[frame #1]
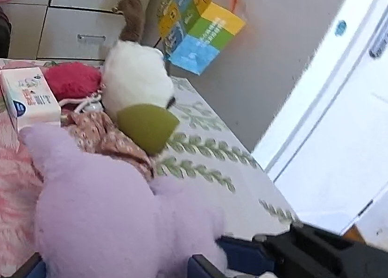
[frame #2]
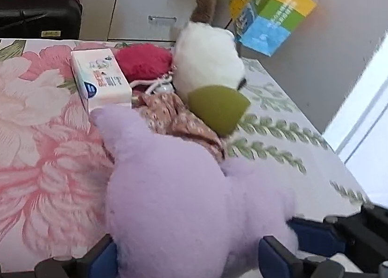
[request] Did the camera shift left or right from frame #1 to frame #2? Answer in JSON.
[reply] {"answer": "left"}
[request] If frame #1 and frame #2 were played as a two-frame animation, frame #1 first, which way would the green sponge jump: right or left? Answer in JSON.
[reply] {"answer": "right"}
